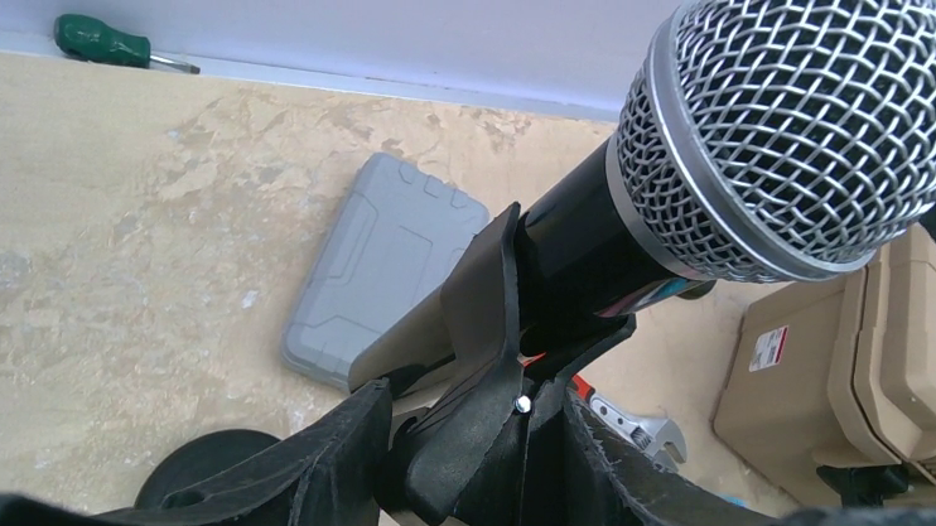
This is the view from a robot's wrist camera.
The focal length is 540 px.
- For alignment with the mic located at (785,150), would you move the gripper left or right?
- right
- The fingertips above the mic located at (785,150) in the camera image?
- no
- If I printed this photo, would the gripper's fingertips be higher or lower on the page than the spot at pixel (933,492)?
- higher
